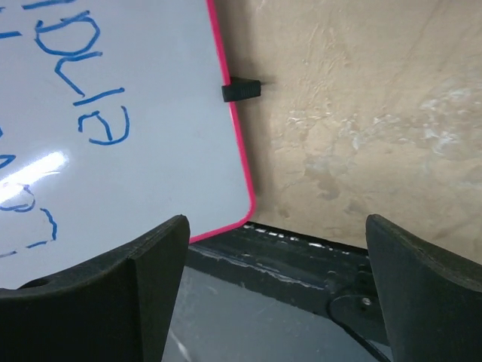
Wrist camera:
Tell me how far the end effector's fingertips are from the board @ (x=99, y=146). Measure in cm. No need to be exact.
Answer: About 18 centimetres.
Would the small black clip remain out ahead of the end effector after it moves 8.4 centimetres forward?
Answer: Yes.
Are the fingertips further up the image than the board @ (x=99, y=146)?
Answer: No.
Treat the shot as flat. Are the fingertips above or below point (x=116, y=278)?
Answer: Above.
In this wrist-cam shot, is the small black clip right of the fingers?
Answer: No.
